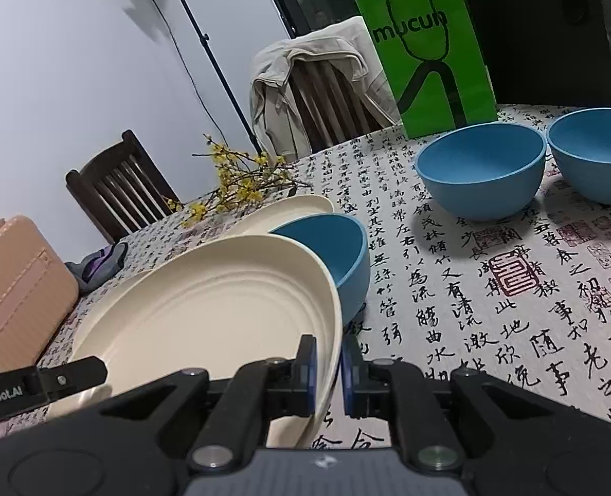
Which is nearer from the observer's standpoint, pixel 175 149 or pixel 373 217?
pixel 373 217

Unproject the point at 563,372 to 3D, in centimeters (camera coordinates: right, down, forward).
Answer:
(18.5, 9.0, 21.9)

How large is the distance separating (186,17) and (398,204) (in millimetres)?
1713

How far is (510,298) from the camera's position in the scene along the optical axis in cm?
29.8

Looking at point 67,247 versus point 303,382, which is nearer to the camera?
point 303,382

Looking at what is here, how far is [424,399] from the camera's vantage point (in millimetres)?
75

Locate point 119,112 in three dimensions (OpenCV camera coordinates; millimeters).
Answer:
(-745, -537, 1324)

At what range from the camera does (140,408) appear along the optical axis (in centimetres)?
7.6

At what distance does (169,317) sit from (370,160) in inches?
20.49

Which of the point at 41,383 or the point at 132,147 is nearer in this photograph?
the point at 41,383

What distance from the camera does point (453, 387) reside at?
82 mm

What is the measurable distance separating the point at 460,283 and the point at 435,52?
43.0 cm

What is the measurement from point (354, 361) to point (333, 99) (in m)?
1.370

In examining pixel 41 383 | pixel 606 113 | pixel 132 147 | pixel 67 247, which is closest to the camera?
pixel 41 383

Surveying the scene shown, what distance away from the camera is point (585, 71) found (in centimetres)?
46.1

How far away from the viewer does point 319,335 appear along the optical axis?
0.167 m

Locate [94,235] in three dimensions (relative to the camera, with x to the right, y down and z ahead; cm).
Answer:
(-65.9, -4.2, 106.3)

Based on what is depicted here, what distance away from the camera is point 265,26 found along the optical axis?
1.774 meters

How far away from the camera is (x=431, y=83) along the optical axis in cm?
59.6

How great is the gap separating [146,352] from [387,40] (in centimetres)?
59.9

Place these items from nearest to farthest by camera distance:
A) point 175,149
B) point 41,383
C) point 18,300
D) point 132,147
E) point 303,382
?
point 303,382 → point 41,383 → point 18,300 → point 132,147 → point 175,149

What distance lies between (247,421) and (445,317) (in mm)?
283

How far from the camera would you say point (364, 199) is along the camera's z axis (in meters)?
0.556
